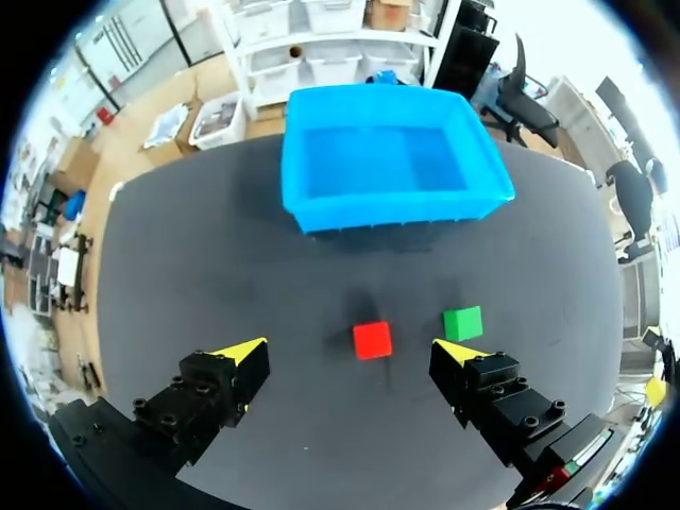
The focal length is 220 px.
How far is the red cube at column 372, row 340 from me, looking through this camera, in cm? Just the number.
18.6

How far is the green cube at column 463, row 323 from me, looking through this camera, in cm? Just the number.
19.1

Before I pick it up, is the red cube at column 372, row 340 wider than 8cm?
No

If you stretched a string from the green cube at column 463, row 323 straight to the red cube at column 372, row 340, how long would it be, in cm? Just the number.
9.1

